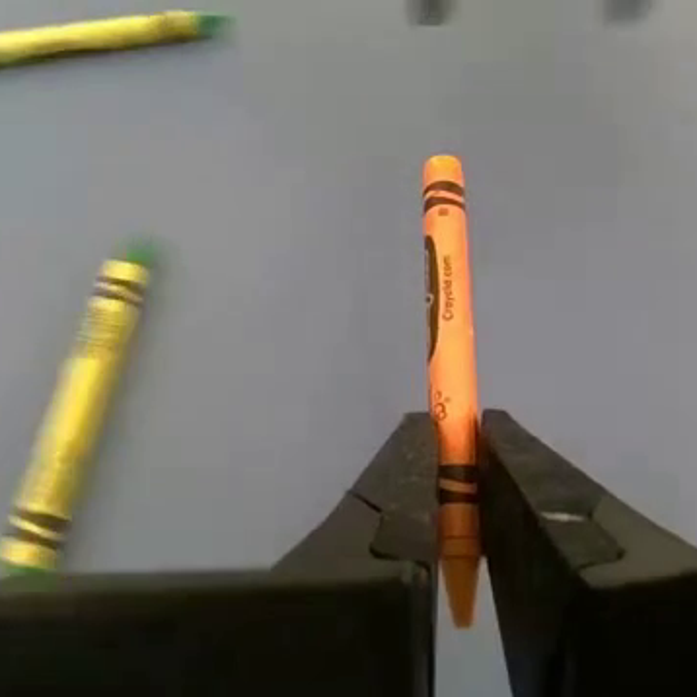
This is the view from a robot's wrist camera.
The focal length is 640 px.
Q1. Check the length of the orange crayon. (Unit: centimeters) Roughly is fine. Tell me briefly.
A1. I'd put the orange crayon at 9 cm.

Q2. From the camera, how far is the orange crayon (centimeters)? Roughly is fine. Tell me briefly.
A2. I'd say 11 cm.

